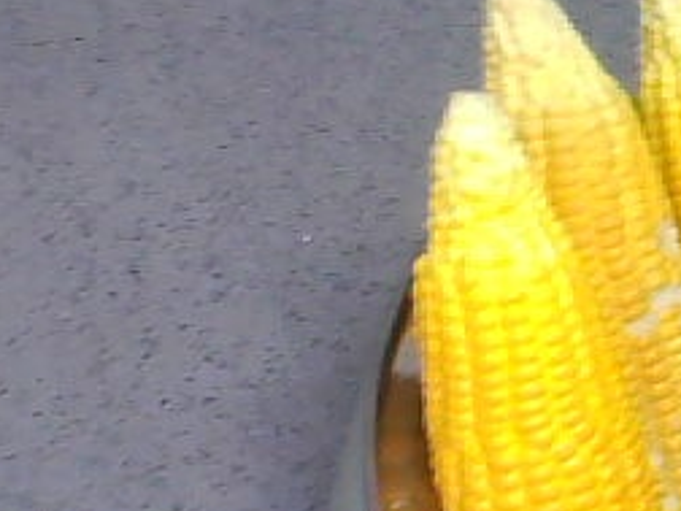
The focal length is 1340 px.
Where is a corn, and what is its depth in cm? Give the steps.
Position in the image: (544, 482)
Endpoints: (445, 508), (646, 466)
Size in pixels = √((646 - 445)² + (508 - 466)²) = 205 px
Real size ≈ 4.4 cm
Distance = focal length · real size / size in pixels = 1340 · 4.4 / 205 = 28.8 cm
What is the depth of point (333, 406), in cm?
45.8
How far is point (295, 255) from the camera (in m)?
0.50
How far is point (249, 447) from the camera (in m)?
0.44
